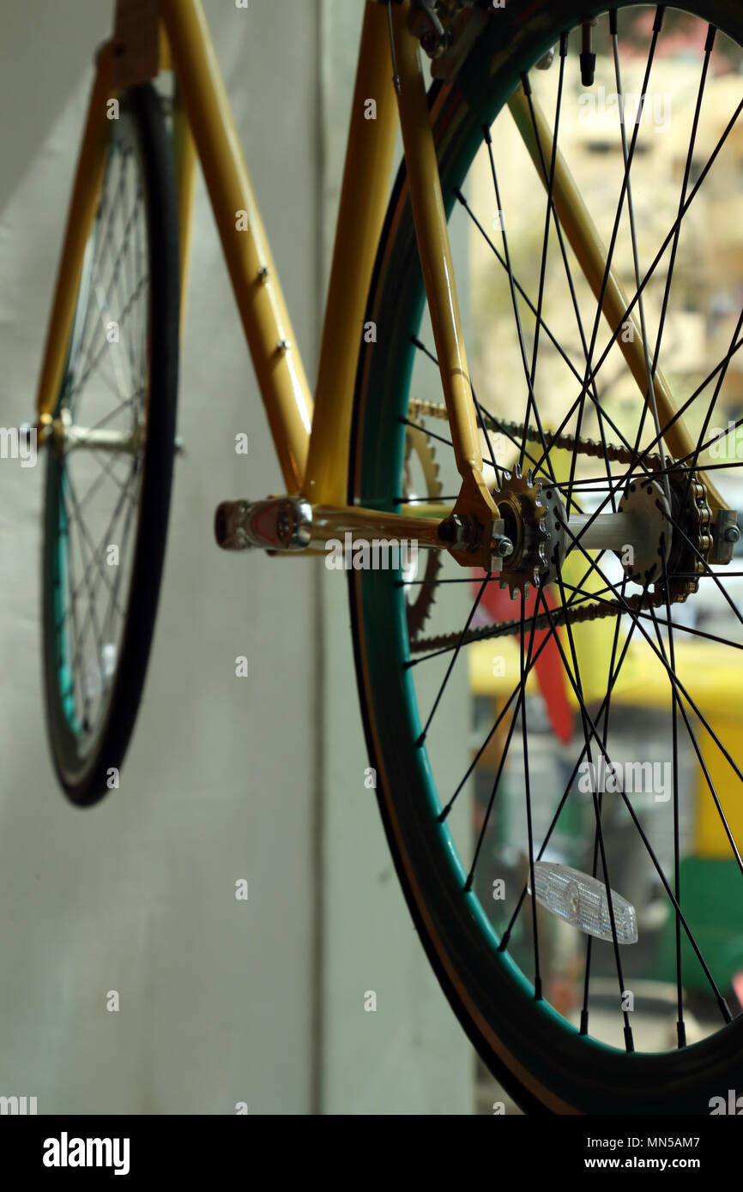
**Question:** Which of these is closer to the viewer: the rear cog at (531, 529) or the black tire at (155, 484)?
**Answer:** the rear cog

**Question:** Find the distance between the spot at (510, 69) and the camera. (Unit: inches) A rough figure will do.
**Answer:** 49 inches

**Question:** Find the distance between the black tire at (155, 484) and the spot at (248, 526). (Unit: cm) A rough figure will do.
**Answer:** 26 centimetres

